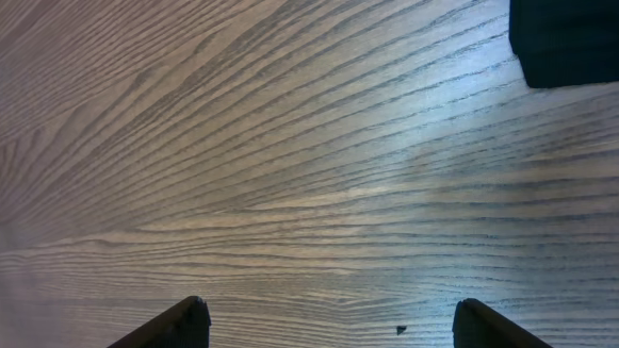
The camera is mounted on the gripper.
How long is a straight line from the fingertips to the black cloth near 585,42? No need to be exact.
151 millimeters
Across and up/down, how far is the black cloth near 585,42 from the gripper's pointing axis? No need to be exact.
105 millimeters right, 68 millimeters up
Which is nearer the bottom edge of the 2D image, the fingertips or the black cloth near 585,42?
the fingertips
